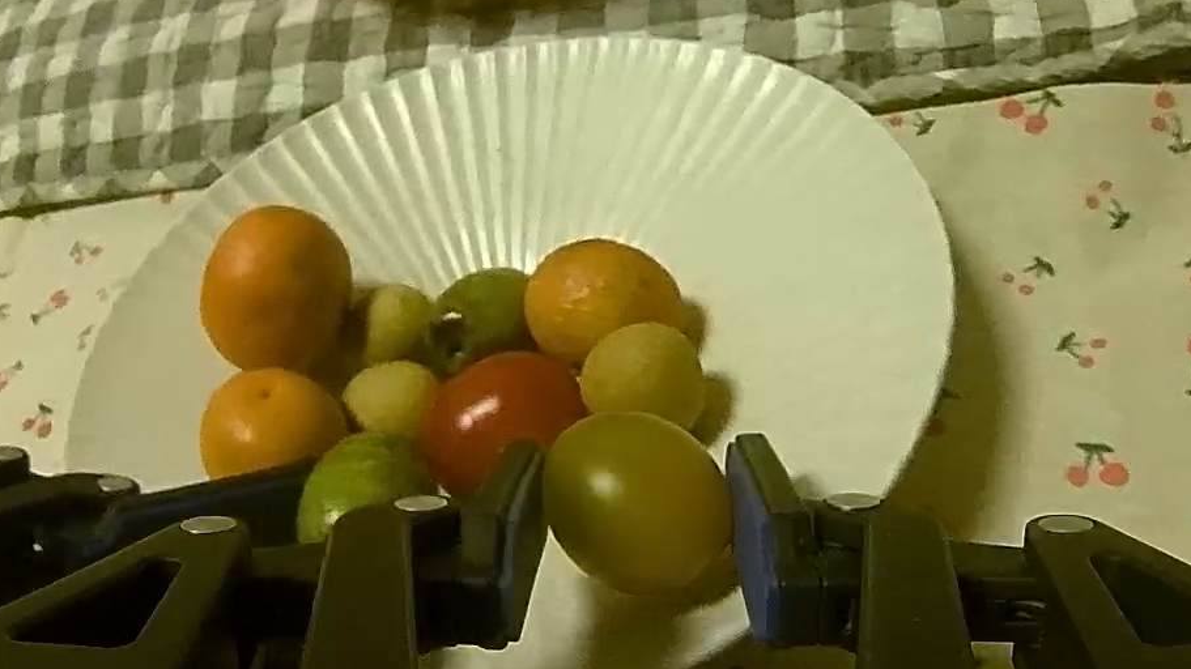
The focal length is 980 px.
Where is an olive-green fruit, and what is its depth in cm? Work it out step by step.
Location: (476, 323)
Edges: (428, 335), (522, 303)
Apparent size = √((522 − 428)² + (335 − 303)²) = 99 px
Real size ≈ 2.3 cm
Depth = focal length × real size ÷ apparent size = 980 × 2.3 ÷ 99 = 22.8 cm
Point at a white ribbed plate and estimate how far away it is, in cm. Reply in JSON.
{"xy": [781, 204], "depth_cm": 23.5}
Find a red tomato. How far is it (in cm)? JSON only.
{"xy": [505, 399], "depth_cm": 19.3}
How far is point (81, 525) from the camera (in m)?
0.149
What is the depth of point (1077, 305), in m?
0.225
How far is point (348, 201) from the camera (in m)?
0.273
